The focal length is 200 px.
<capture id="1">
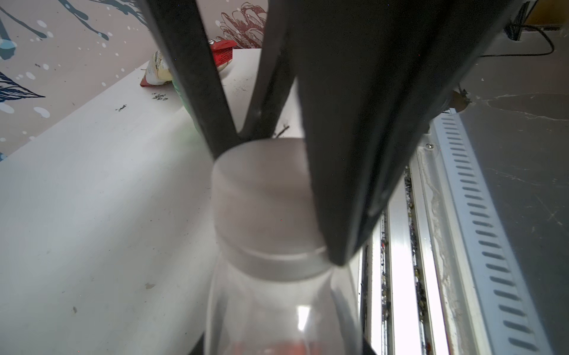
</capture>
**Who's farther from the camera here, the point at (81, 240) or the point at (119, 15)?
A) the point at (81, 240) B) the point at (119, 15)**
B

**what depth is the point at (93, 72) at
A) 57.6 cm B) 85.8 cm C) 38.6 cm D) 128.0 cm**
A

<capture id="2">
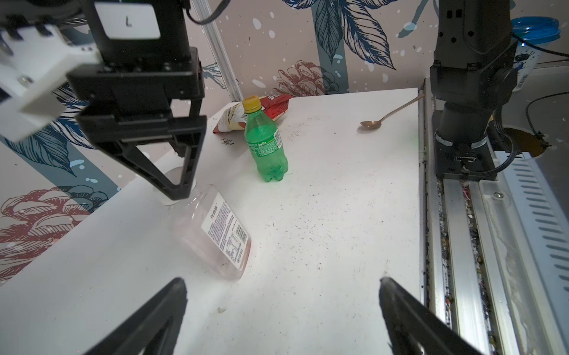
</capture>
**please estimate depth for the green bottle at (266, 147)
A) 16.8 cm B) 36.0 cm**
B

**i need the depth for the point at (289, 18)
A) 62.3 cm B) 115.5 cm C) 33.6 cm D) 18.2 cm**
A

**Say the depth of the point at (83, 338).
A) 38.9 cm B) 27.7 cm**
B

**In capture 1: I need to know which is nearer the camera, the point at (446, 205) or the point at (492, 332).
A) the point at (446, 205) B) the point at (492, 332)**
B

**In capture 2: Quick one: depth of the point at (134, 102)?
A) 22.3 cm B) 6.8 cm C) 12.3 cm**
C

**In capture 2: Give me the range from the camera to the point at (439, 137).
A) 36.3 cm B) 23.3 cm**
A

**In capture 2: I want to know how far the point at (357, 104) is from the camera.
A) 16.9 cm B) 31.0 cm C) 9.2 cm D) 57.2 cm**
D

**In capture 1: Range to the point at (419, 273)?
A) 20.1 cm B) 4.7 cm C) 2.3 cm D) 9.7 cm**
A

